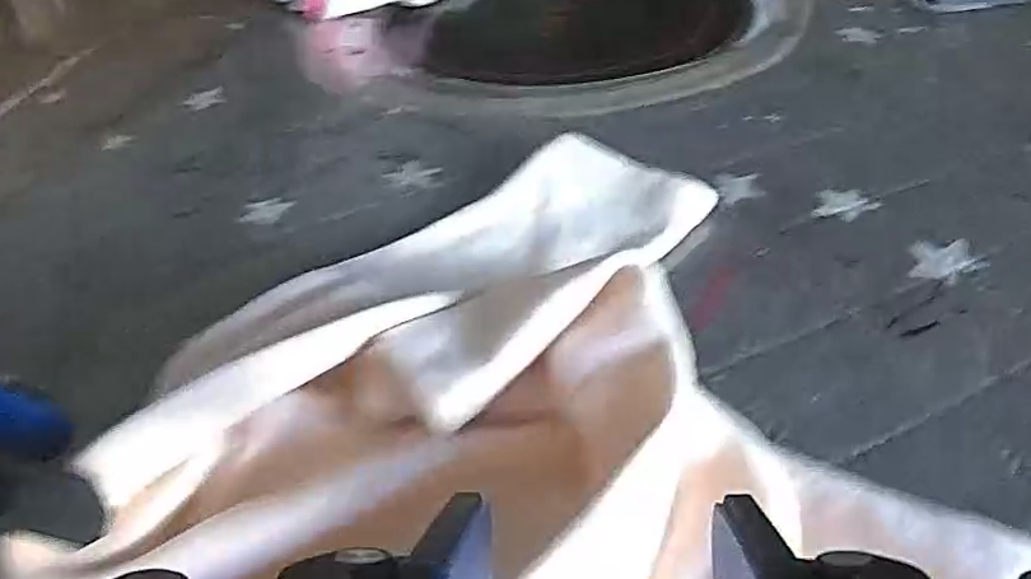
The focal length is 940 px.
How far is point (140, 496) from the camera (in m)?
0.252
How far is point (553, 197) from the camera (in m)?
0.372
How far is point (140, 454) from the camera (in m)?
0.255
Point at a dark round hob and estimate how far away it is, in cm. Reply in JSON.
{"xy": [553, 17], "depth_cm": 54.9}
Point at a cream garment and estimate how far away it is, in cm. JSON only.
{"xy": [511, 350], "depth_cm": 26.4}
